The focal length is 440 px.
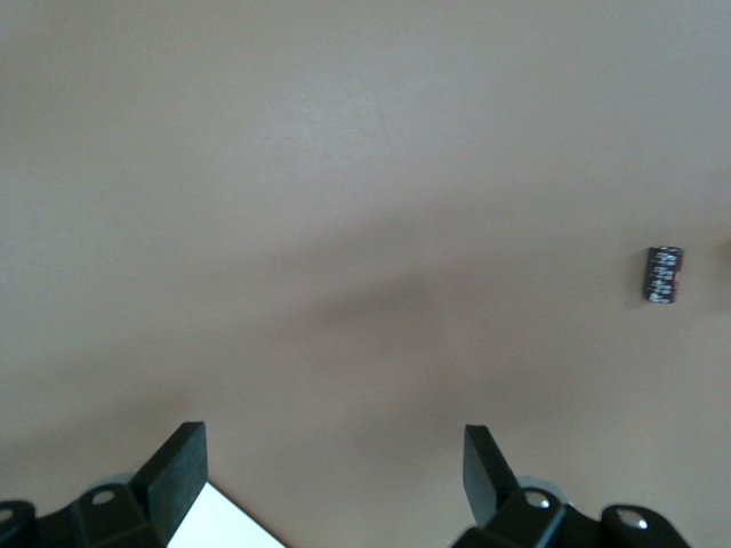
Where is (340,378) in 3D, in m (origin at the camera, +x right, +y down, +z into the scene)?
(-0.033, 0.124, 0.533)

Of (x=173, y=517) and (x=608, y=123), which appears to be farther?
(x=608, y=123)

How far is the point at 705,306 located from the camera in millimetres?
520

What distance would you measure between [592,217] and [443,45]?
247 mm

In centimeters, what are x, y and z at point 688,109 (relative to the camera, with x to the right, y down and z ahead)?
(34.1, -17.8, 46.7)

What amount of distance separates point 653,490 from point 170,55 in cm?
78.3

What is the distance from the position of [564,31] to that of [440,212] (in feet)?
0.73

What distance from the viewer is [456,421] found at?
55.0cm

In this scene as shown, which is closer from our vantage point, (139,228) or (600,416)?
(139,228)

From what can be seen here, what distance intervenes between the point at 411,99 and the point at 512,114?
0.354 feet

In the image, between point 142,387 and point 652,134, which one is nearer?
point 652,134

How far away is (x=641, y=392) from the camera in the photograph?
0.55 meters

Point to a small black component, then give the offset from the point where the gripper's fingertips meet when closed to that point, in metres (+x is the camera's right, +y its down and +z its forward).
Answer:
(663, 274), offset (0.337, -0.061, 0.322)

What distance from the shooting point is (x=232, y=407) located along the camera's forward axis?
21.26 inches

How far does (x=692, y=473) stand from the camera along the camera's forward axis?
575 mm

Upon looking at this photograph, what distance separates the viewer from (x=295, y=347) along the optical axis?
20.60 inches

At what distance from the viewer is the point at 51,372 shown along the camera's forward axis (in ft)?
1.72

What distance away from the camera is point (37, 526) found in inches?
4.10
